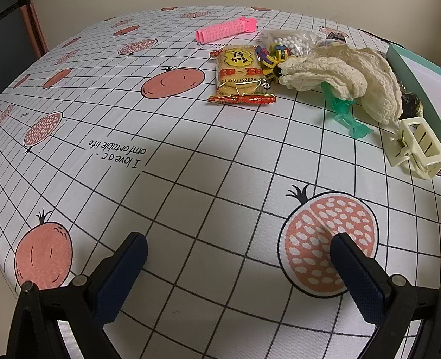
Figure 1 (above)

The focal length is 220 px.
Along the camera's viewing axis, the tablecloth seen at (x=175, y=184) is thirteen centimetres out.
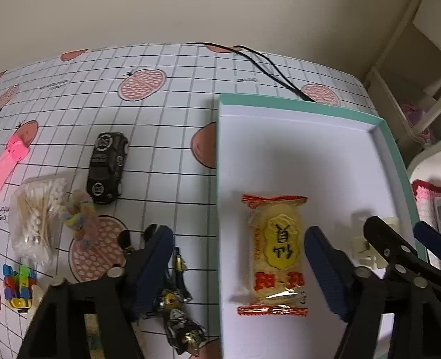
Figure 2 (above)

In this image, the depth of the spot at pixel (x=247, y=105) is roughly twenty-three centimetres.
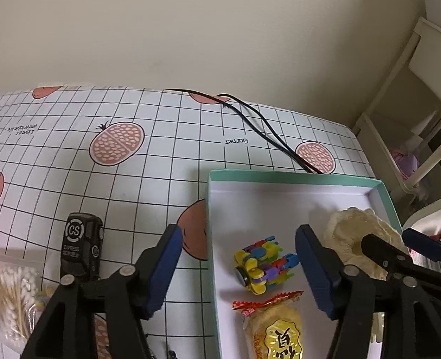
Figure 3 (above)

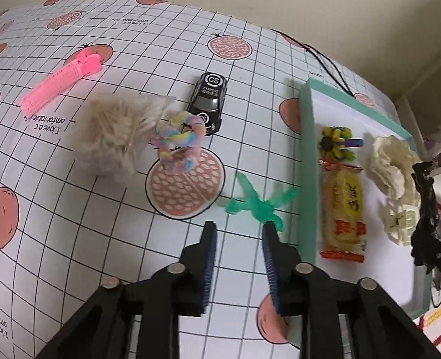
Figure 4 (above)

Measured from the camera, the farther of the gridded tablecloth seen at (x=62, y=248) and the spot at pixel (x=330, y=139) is the spot at pixel (x=330, y=139).
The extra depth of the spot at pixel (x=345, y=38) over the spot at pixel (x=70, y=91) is fourteen centimetres.
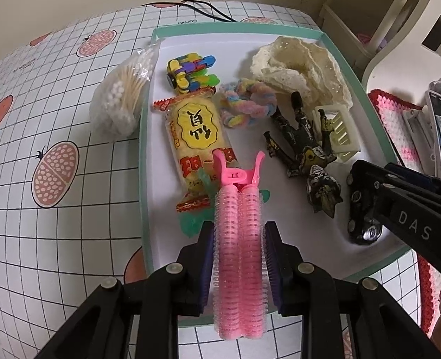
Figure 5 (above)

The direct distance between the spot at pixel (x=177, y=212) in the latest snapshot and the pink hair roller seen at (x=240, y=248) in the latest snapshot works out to six centimetres.
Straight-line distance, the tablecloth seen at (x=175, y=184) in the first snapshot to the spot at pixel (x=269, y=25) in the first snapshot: thirty-four centimetres.
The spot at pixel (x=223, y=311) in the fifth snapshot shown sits nine centimetres from the camera.
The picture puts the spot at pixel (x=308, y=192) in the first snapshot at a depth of twelve centimetres.
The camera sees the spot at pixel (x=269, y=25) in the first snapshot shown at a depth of thirty centimetres.
